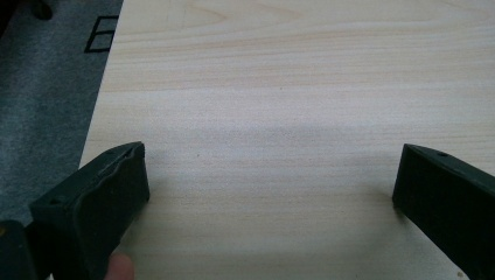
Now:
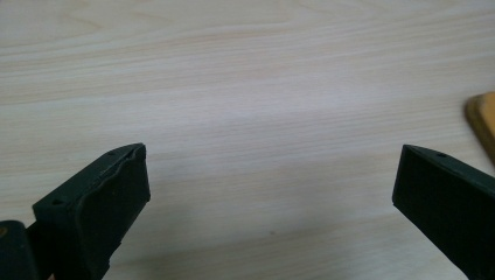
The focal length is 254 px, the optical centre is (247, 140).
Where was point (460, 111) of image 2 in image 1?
out of view
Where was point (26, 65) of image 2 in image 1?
[151, 53]
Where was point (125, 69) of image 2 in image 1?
[252, 61]
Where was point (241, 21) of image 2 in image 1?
[374, 18]
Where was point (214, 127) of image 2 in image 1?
[359, 133]
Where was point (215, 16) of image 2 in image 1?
[344, 12]
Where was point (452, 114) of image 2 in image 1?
out of view
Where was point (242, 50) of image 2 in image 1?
[380, 49]
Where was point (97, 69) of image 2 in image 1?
[222, 60]
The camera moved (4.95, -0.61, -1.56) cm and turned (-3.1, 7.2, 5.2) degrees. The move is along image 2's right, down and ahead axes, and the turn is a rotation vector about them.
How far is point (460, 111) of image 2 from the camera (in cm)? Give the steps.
In image 1: out of view, so can't triangulate
Estimated depth: about 14.4 cm
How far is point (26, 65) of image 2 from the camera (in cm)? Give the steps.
In image 1: (151, 53)
Lens distortion: small
Without the rotation = (151, 53) rotated by (3.1, -7.2, -5.2) degrees = (101, 43)
Shift in x = 101 - 26 = 75 px
Pixels from centre = 101 - 247 = -146 px
Depth = (focal length * move right - pixels from centre * move ahead) / shift = (254 * 4.95 - (-146) * (-1.56)) / 75 = (1257.3 - 227.76) / 75 = 1029.54 / 75 = 13.7 cm
